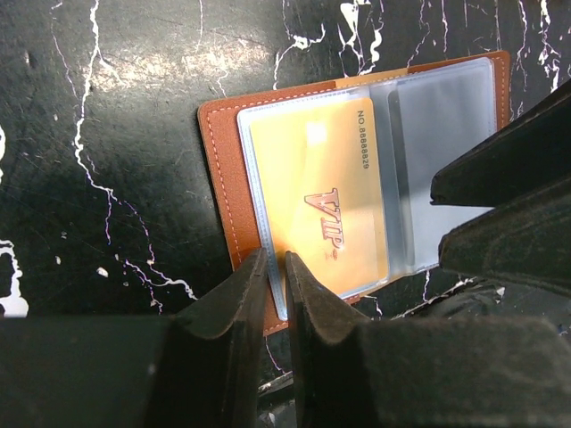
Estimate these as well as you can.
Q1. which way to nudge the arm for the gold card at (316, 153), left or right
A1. Right.

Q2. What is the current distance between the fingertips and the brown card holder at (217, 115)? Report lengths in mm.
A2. 63 millimetres.

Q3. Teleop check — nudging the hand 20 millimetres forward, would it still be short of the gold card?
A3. Yes.

